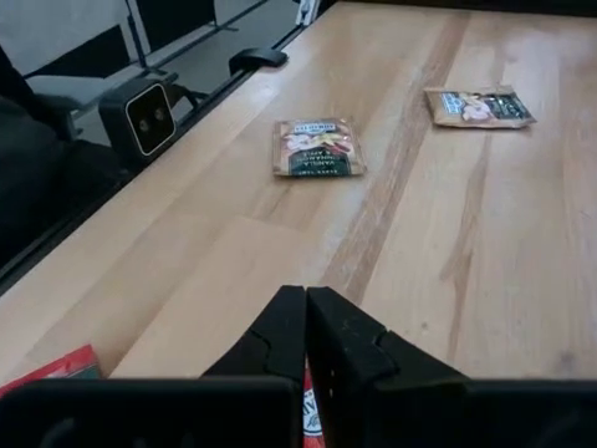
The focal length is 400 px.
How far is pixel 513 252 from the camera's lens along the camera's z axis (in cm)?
23.5

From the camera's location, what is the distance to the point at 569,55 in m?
0.42

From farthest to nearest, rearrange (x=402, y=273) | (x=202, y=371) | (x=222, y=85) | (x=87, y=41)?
1. (x=87, y=41)
2. (x=222, y=85)
3. (x=402, y=273)
4. (x=202, y=371)

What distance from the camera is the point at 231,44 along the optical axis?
2598 millimetres

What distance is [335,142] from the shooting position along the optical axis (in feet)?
1.01

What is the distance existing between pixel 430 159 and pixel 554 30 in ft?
1.02

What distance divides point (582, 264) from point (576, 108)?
0.18 meters

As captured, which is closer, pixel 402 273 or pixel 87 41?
pixel 402 273

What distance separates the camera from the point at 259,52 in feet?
1.42

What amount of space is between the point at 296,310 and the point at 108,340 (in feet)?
0.48

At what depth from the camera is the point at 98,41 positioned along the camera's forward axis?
2.03 meters

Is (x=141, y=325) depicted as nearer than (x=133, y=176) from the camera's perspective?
Yes

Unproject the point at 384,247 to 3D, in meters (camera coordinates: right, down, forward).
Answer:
(0.049, 0.013, 0.237)

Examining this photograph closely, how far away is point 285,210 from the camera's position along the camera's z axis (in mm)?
261

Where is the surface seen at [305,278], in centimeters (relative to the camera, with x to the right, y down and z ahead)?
(0.3, 2.9, 22.1)

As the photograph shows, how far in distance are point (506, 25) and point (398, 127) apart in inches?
10.83

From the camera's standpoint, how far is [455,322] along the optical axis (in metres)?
0.20
